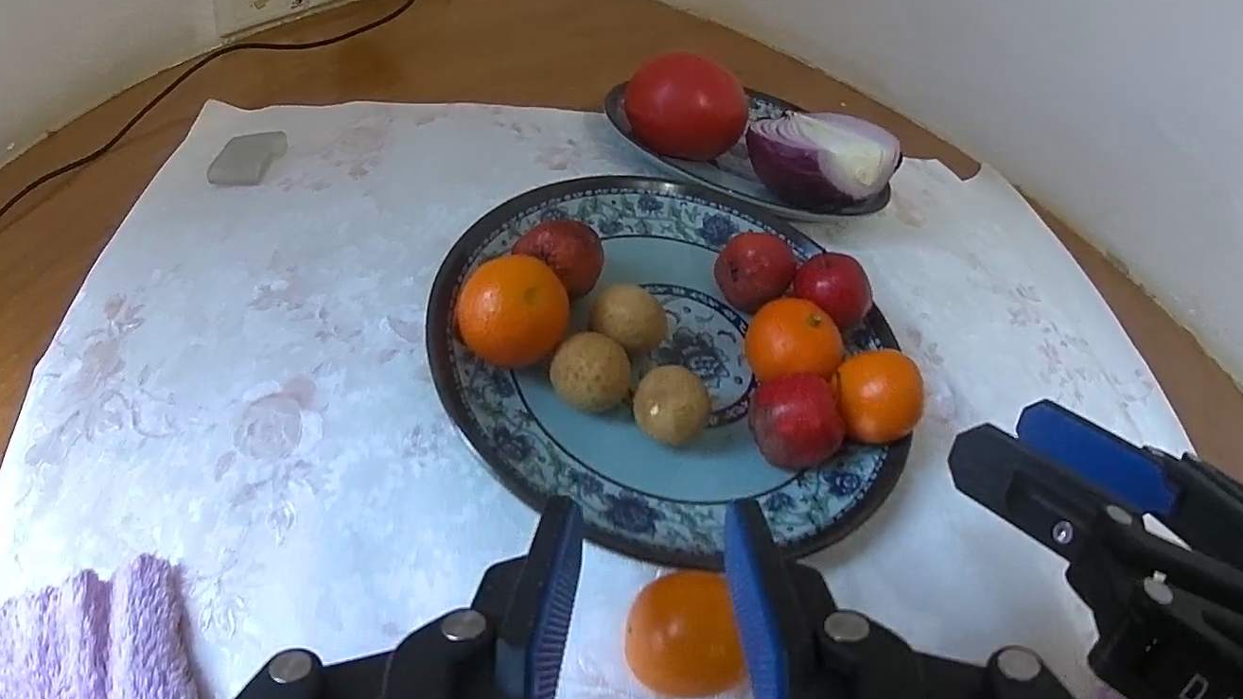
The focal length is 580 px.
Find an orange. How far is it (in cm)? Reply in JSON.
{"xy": [512, 304], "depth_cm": 16.3}
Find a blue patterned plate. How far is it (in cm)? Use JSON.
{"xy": [654, 504], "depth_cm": 16.6}
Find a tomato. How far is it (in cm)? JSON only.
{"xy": [685, 107], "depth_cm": 27.1}
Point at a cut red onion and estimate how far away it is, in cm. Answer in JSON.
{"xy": [822, 163], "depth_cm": 24.9}
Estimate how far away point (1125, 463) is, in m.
0.127
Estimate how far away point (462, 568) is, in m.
0.145
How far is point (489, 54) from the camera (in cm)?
37.0
